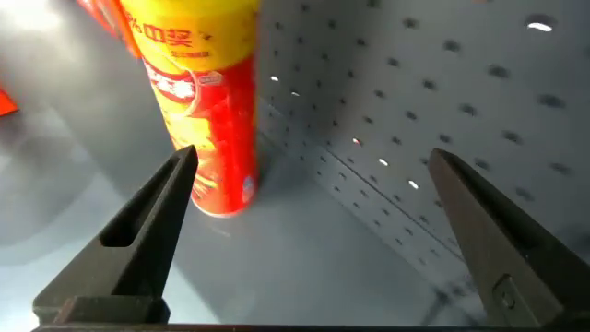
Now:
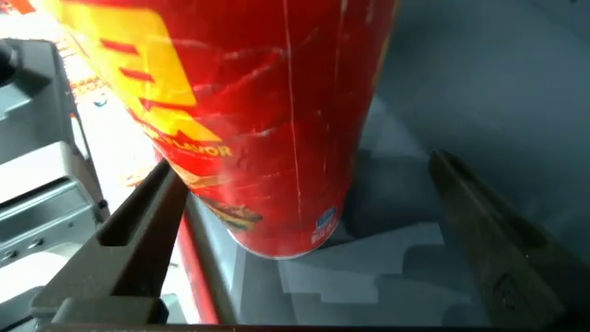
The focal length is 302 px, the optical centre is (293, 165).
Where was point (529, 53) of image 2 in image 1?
hidden
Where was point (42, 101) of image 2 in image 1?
out of view
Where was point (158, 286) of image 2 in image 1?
on the gripper
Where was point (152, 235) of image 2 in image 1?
on the gripper
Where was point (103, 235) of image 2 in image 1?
on the gripper
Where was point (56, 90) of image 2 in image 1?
out of view
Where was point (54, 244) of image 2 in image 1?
out of view
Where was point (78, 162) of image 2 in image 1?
out of view
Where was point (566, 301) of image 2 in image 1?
on the gripper
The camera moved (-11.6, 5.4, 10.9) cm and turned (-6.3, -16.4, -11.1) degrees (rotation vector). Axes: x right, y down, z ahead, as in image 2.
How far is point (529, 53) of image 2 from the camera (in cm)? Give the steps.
Match in image 1: hidden, so can't triangulate
Depth by eye ≈ 21.6 cm
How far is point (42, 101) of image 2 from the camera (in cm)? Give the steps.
Match in image 1: out of view, so can't triangulate
Depth by eye ≈ 35.8 cm
